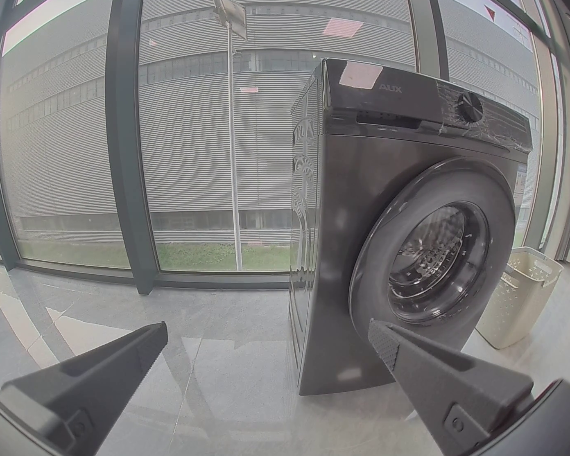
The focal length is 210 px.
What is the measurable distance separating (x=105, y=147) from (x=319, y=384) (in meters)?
1.339

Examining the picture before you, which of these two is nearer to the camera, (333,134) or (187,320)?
(333,134)

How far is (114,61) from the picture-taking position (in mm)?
571

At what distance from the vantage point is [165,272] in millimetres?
1085

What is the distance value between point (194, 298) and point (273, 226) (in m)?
0.542

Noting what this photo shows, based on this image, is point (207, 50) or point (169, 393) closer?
point (169, 393)

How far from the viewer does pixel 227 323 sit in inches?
33.46

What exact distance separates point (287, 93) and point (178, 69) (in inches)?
20.57

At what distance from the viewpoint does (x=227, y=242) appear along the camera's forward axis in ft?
3.518

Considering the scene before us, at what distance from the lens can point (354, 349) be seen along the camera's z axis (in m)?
0.484

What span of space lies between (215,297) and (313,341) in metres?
0.703

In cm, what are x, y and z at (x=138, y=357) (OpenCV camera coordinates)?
(-5.8, 5.4, 6.7)

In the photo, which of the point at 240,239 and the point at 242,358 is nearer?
the point at 242,358

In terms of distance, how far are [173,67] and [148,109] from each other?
0.765ft

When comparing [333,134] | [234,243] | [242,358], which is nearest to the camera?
[333,134]

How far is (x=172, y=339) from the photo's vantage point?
0.731 m

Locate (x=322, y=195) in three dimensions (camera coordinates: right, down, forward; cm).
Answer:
(6.2, -5.2, 34.4)

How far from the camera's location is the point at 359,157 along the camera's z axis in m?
0.322

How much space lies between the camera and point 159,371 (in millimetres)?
581

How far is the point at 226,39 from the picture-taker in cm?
72.5

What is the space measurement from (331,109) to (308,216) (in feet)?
0.705

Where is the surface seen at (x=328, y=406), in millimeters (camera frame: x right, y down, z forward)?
(141, 536, 528)

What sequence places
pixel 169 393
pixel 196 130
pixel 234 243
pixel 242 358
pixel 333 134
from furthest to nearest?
1. pixel 234 243
2. pixel 196 130
3. pixel 242 358
4. pixel 169 393
5. pixel 333 134
